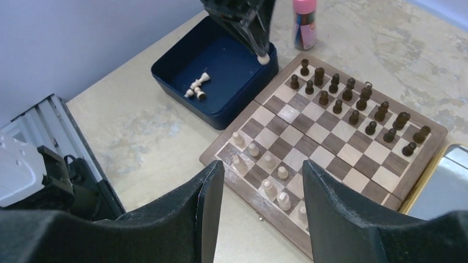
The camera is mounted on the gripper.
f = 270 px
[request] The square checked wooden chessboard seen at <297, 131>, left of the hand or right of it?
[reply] right
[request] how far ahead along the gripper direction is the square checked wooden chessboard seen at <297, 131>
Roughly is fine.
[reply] 20 centimetres
